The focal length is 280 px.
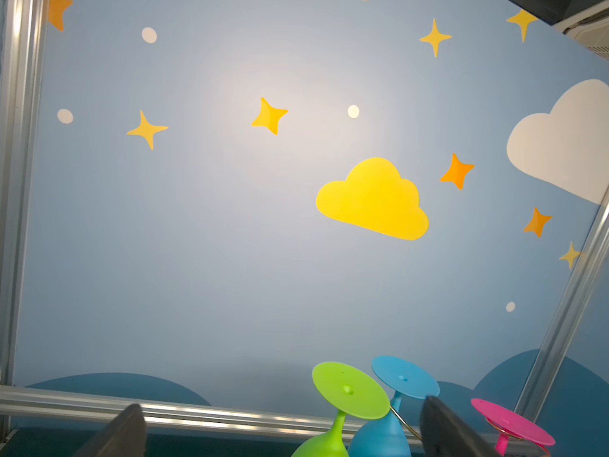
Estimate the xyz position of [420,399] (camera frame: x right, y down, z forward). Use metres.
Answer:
(0.121, 0.169, 0.297)

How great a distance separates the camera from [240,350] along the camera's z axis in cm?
54.0

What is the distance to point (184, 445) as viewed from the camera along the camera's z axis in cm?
48.6

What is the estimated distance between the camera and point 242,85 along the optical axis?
18.56 inches

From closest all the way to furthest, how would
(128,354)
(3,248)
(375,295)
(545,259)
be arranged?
(3,248)
(128,354)
(375,295)
(545,259)

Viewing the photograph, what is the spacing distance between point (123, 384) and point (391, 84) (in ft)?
2.359

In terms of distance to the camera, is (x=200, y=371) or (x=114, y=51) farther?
(x=200, y=371)

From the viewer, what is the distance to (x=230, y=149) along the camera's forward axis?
480 mm

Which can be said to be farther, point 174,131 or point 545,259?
point 545,259

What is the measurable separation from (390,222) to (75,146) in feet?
1.854

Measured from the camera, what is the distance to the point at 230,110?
0.471 m

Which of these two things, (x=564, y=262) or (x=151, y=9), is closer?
(x=151, y=9)

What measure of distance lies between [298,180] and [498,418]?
41.1 centimetres

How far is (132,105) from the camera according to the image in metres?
0.431

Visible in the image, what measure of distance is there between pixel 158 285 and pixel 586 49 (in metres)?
0.945

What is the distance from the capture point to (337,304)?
0.585 metres

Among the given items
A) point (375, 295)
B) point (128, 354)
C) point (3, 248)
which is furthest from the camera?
point (375, 295)

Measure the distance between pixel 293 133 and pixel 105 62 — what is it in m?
0.300

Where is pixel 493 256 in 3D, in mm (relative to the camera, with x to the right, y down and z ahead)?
(424, 63, 677)

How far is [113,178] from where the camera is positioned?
0.437 metres

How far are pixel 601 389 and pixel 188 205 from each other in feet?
3.163

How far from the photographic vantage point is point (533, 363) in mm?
772

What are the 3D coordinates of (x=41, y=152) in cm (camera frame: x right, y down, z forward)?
(-40.3, -10.8, 40.6)
